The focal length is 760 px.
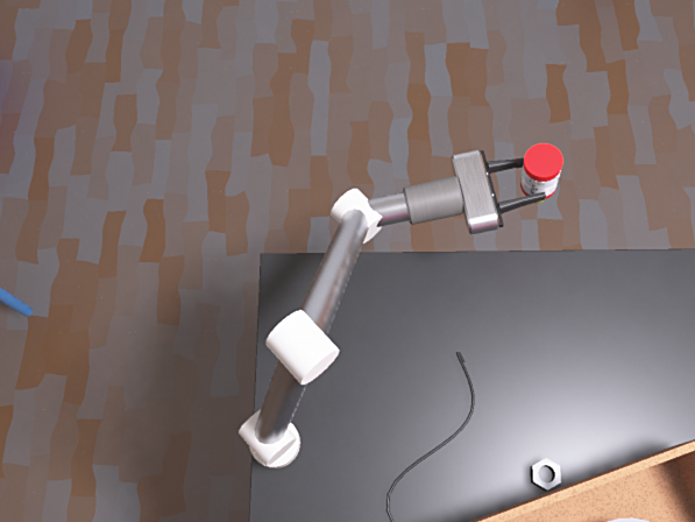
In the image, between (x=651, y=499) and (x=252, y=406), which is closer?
(x=651, y=499)

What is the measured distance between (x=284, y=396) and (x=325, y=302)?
0.121 m

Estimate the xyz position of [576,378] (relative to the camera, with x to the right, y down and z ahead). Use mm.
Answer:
(347, 177, 1147)

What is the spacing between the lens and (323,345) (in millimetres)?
800

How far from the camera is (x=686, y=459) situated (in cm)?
105.8

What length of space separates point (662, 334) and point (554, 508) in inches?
12.46

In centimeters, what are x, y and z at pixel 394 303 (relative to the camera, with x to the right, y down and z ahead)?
(7.3, 6.7, 119.8)

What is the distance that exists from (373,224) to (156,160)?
1285 millimetres

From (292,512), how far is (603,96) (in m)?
1.613

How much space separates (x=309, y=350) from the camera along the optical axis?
0.794 m

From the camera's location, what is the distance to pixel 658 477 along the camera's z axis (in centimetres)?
109.0

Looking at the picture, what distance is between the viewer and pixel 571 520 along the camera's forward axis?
3.525 ft

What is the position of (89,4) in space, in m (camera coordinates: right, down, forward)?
(-0.813, -0.807, 2.379)

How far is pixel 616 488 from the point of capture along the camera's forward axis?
42.77 inches

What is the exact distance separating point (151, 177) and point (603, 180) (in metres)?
1.273

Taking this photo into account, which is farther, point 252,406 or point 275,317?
point 252,406

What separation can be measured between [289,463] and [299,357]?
1.228ft

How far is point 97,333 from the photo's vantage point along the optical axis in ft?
6.599

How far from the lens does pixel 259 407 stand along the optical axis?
1.150m

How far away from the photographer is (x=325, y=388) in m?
1.156
